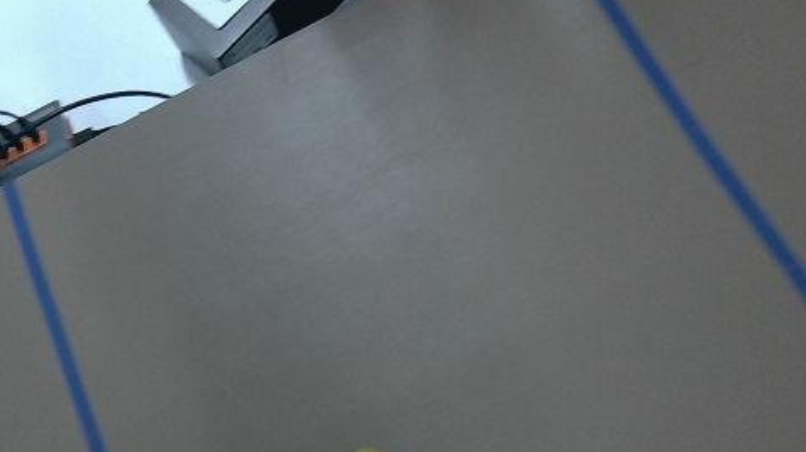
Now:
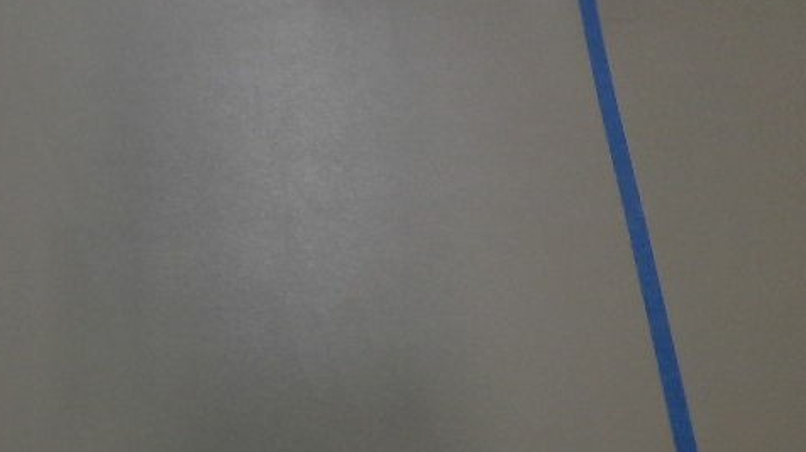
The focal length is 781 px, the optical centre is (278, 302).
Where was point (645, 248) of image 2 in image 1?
[805, 285]
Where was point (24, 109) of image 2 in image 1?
[198, 370]
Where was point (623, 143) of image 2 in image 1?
[741, 189]
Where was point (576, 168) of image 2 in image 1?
[707, 232]
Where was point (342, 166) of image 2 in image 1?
[493, 315]
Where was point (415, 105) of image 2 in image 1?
[533, 230]
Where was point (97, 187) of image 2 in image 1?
[290, 417]
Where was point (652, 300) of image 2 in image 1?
out of view
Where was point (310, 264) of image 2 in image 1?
[505, 419]
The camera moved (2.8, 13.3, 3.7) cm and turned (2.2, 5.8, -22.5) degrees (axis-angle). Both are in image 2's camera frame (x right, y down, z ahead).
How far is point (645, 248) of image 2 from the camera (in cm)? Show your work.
In image 1: (805, 285)
Lens distortion: small
With the camera's turn undone = (805, 285) rotated by (-2.2, -5.8, 22.5) degrees = (664, 492)
Shift in y = 492 - 248 = 244 px
Pixels from centre = 492 - 302 = 190 px
Depth = (focal length * move down - pixels from centre * move ahead) / shift = (781 * 13.3 - 190 * 3.7) / 244 = (10387.3 - 703) / 244 = 9684.3 / 244 = 39.7 cm
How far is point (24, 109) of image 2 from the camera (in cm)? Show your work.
In image 1: (198, 370)
Lens distortion: small
With the camera's turn undone = (198, 370) rotated by (-2.2, -5.8, 22.5) degrees = (92, 349)
Shift in y = 349 - 109 = 240 px
Pixels from centre = 349 - 302 = 47 px
Depth = (focal length * move down - pixels from centre * move ahead) / shift = (781 * 13.3 - 47 * 3.7) / 240 = (10387.3 - 173.9) / 240 = 10213.4 / 240 = 42.6 cm
